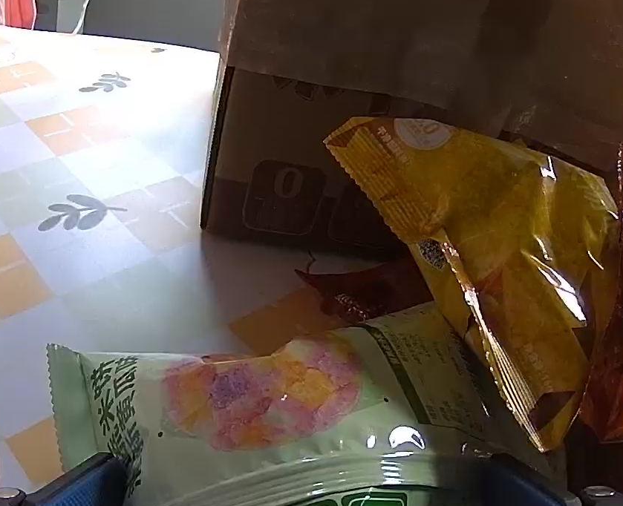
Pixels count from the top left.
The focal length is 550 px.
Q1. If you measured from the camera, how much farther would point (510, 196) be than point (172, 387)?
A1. Approx. 1.6 inches.

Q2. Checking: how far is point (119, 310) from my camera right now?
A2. Approx. 9.4 inches.

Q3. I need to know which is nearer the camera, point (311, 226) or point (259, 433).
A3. Point (259, 433).

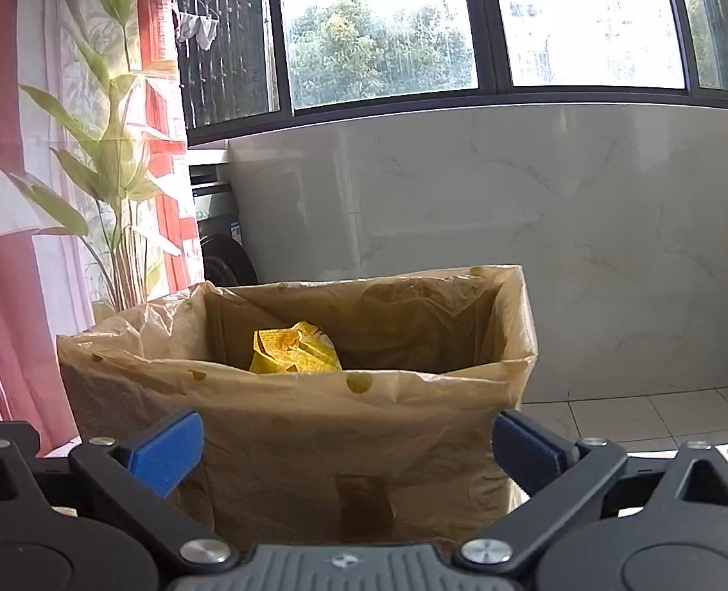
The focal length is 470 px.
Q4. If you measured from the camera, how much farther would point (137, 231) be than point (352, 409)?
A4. Approx. 22.2 inches.

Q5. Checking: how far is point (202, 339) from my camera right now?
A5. Approx. 17.2 inches.

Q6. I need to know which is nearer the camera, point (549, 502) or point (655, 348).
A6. Point (549, 502).

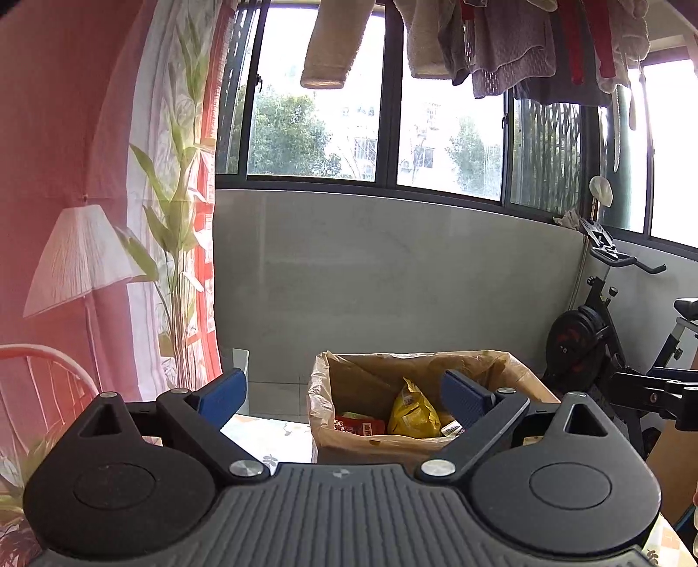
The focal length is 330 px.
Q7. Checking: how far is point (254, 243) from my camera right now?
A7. Approx. 58.0 inches.

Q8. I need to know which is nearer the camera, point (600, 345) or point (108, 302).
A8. Point (108, 302).

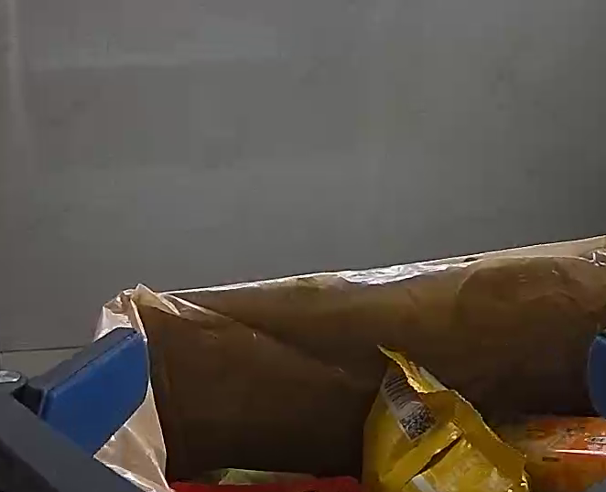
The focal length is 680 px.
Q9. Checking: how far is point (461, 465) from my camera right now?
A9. Approx. 10.3 inches.

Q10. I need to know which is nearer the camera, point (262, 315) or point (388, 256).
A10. Point (262, 315).

